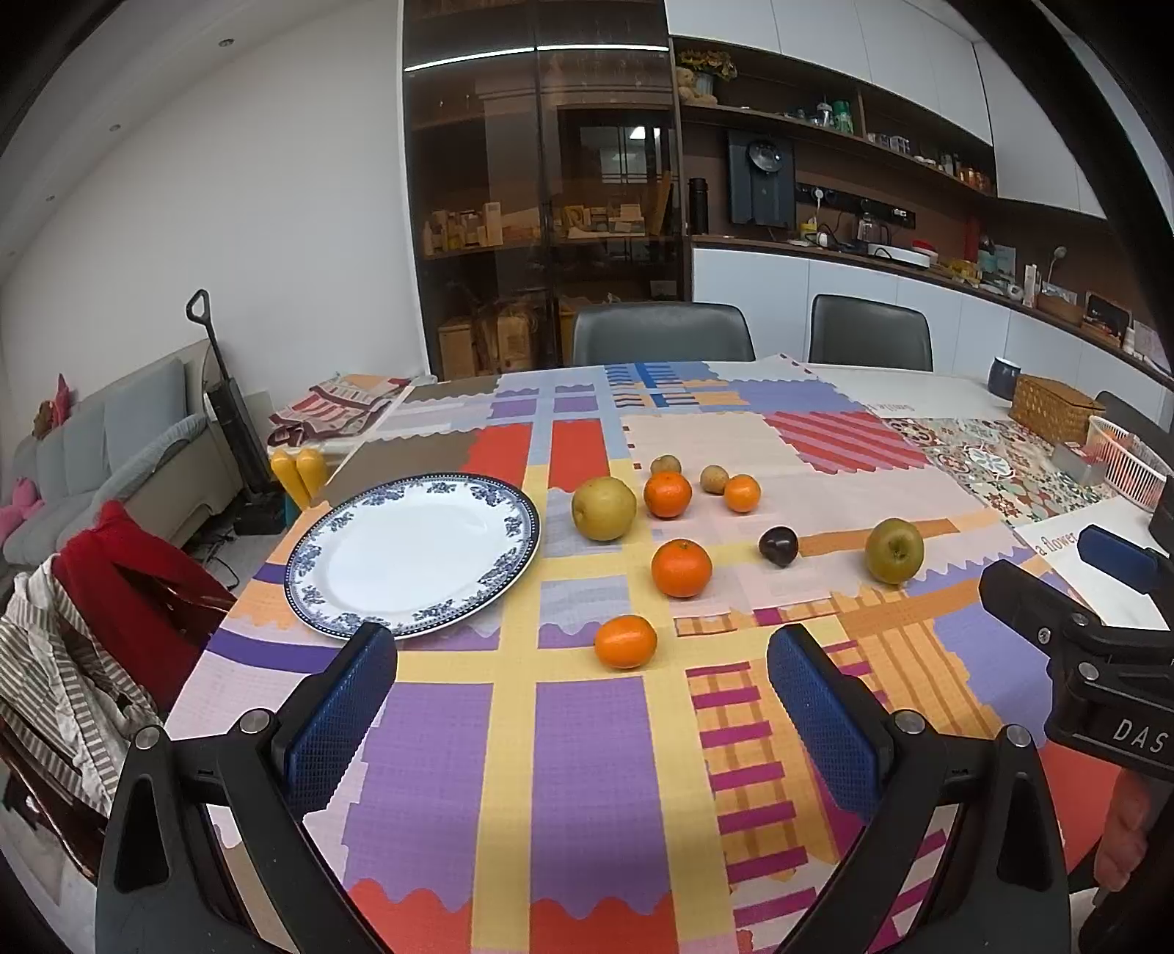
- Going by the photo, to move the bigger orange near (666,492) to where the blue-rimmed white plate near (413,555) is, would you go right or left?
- left
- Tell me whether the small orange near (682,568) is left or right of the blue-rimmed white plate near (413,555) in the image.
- right
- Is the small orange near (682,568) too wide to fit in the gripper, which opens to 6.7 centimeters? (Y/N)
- N
